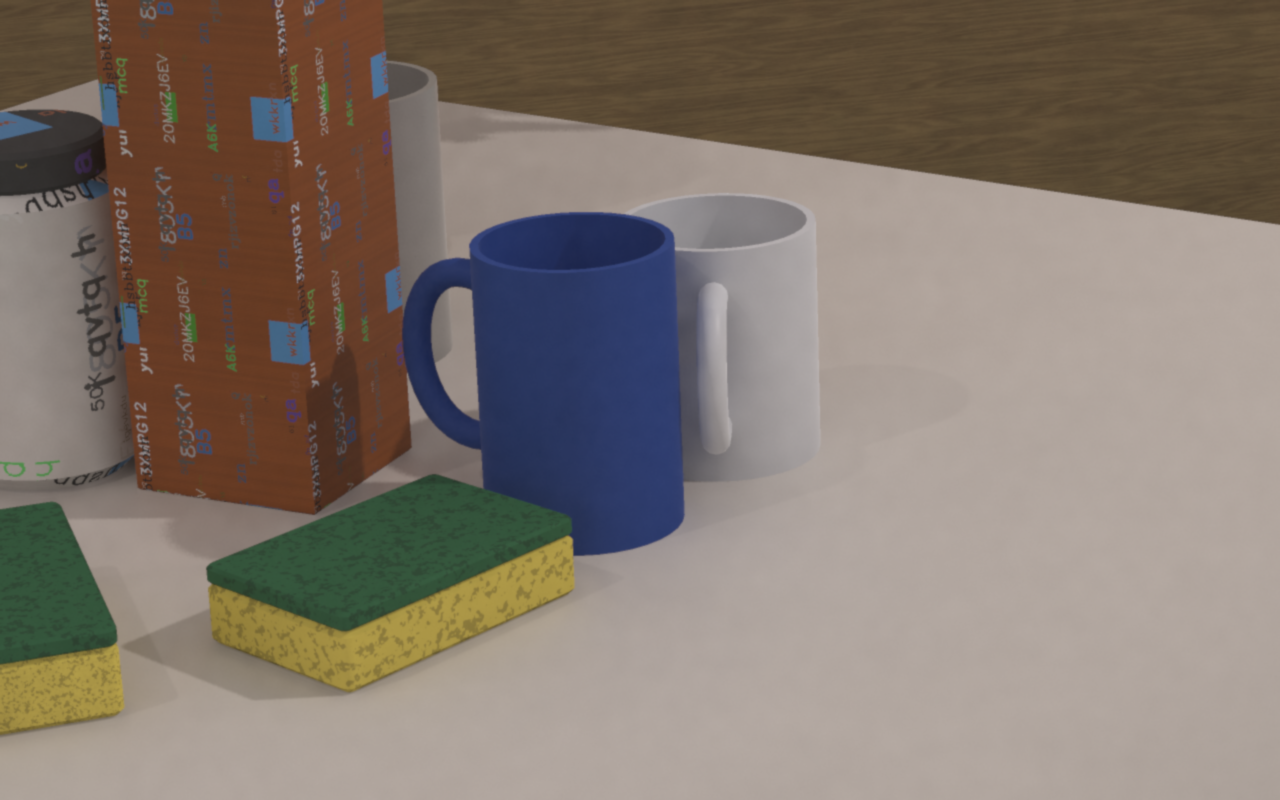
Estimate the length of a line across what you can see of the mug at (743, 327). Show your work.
Real span ≈ 10.6 cm
Edge pixels: (714, 193), (776, 473)
Span in the image = sqrt((776 - 714)^2 + (473 - 193)^2) = 287 px
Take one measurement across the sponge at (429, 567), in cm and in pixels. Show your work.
Real span ≈ 11.3 cm
Edge pixels: (231, 647), (562, 514)
Span in the image = sqrt((562 - 231)^2 + (647 - 514)^2) = 357 px
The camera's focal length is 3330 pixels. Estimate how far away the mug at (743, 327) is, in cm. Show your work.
Distance from the camera = focal length * real span / span in the image = 3330 * 10.6 / 287 = 123.0 cm
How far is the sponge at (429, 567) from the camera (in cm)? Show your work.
Distance from the camera = focal length * real span / span in the image = 3330 * 11.3 / 357 = 105.4 cm
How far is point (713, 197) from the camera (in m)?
1.187
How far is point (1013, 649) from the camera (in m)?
1.011
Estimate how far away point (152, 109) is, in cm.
111.1
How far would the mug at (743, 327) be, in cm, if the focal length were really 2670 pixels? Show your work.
Distance from the camera = focal length * real span / span in the image = 2670 * 10.6 / 287 = 98.6 cm
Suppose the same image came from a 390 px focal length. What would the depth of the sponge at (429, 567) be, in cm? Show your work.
Distance from the camera = focal length * real span / span in the image = 390 * 11.3 / 357 = 12.3 cm
